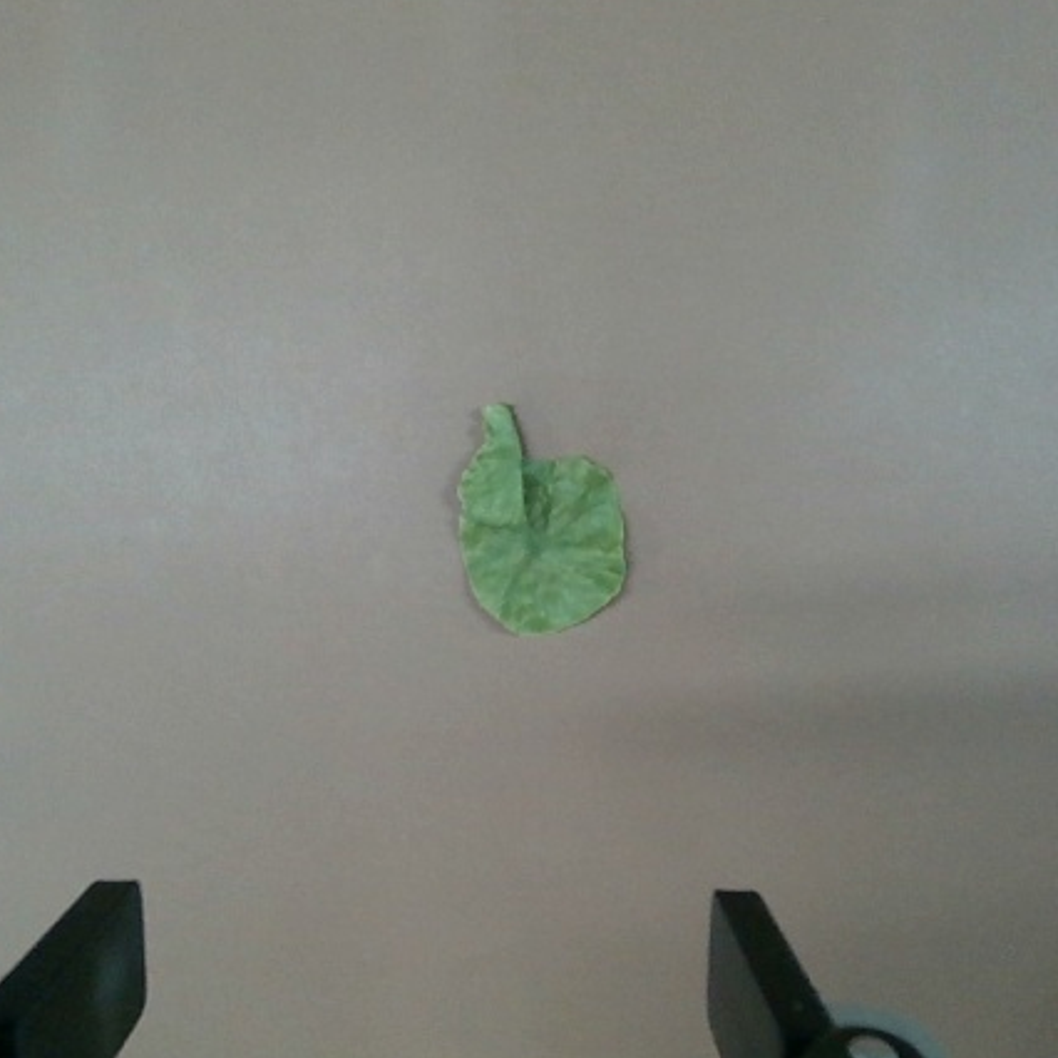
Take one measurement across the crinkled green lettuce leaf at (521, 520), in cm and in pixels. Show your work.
Physical size ≈ 10.3 cm
Opposite edges: (460, 520), (622, 520)
Size in pixels = 622 - 460 = 162 px
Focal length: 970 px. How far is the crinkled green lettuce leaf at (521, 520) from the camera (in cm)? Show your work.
Distance = focal length · physical size / size in pixels = 970 · 10.3 / 162 = 61.7 cm
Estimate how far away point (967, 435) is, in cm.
60.7
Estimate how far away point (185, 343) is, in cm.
61.9
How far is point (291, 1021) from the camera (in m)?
0.655
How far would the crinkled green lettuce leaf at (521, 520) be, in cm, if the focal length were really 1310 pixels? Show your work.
Distance = focal length · physical size / size in pixels = 1310 · 10.3 / 162 = 83.3 cm
